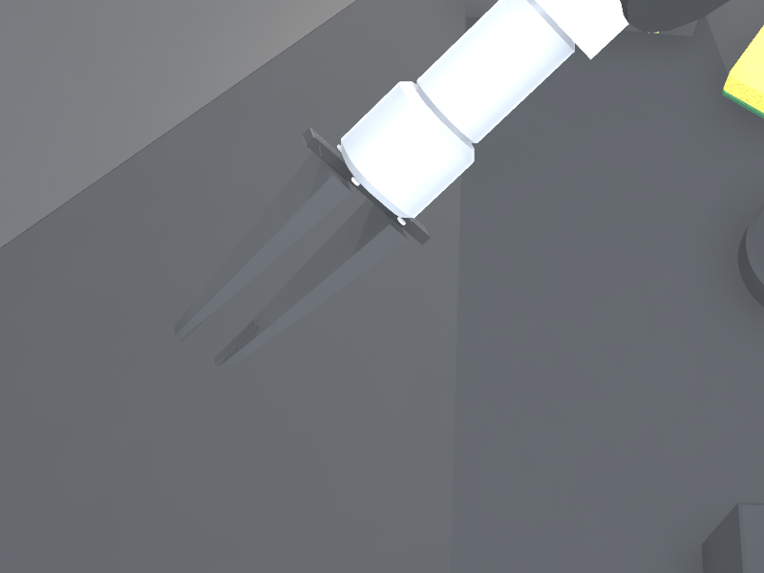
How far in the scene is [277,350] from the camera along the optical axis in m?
1.029

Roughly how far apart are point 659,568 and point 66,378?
0.459m

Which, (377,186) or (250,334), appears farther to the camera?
(250,334)

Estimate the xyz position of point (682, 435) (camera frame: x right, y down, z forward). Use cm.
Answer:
(22.2, 11.0, 99.6)

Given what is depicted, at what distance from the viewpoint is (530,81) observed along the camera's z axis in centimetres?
64.9

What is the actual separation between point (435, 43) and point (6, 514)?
0.514m

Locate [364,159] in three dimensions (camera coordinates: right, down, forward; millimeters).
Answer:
(-9, -61, 654)

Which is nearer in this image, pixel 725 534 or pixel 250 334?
pixel 250 334

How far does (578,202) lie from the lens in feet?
3.529

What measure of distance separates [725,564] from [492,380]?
223mm

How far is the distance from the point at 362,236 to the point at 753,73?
52.4 centimetres

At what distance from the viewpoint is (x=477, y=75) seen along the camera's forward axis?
0.643 m

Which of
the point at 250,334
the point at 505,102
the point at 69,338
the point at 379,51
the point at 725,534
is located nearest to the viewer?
the point at 505,102

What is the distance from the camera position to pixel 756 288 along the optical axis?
102.3cm

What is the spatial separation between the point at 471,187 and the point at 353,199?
0.095 m

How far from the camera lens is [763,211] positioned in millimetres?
1031

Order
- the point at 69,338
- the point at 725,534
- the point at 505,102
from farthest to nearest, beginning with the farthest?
the point at 69,338 → the point at 725,534 → the point at 505,102

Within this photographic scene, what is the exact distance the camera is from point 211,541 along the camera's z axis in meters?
0.970

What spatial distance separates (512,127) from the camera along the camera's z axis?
3.625 ft

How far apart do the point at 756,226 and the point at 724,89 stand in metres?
0.141

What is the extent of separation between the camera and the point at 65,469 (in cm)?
99.3

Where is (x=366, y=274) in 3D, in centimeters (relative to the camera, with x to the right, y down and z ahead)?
(-1.2, -0.9, 105.3)
